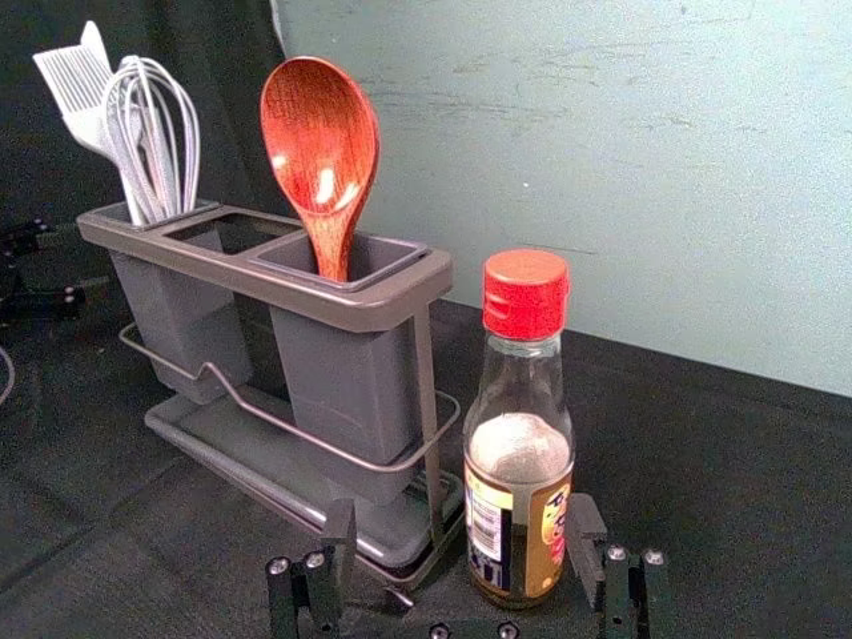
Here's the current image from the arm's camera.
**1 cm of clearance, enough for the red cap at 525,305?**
No

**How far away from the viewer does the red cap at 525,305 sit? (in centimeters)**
~17.4 cm

